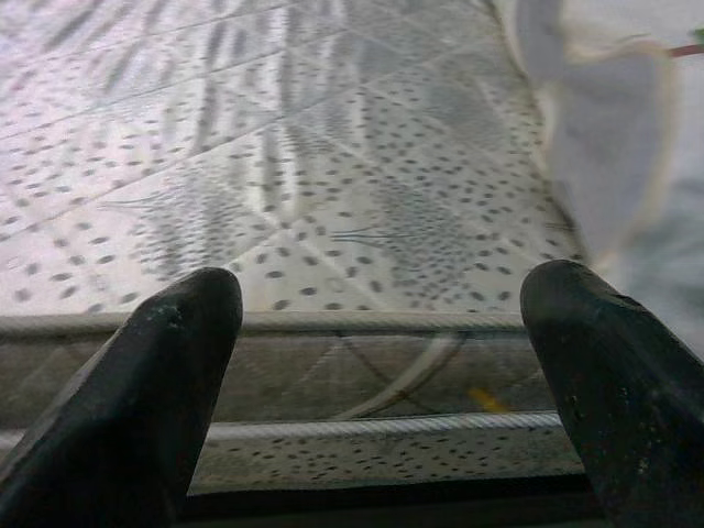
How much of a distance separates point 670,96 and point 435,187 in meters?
0.15

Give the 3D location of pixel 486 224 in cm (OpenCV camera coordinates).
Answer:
(8.9, -2.7, 30.6)

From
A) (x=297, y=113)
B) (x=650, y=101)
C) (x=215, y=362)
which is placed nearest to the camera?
(x=215, y=362)

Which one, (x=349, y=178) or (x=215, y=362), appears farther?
(x=349, y=178)

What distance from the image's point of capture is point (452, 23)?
0.56 meters

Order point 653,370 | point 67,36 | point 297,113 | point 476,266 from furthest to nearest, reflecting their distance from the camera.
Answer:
1. point 67,36
2. point 297,113
3. point 476,266
4. point 653,370

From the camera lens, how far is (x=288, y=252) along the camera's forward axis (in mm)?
267

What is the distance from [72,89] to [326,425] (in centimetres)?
33.4

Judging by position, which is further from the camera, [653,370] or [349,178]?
[349,178]

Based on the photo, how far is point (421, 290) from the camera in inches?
10.24

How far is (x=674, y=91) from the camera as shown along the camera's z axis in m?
0.21

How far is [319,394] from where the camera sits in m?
0.25

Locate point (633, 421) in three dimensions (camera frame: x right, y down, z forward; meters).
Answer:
(0.039, 0.022, 0.063)

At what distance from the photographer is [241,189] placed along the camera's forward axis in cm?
30.0

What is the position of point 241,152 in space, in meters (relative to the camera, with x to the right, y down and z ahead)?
(-0.083, -0.082, 0.328)

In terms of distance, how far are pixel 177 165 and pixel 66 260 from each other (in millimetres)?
99

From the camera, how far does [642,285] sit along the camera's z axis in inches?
8.78

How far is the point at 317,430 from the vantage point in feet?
0.85

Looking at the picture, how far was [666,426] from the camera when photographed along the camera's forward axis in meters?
0.06

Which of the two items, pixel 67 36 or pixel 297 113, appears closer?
pixel 297 113

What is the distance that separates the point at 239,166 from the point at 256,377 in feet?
0.50

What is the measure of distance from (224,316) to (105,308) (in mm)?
169

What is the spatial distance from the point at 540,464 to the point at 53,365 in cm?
34.8
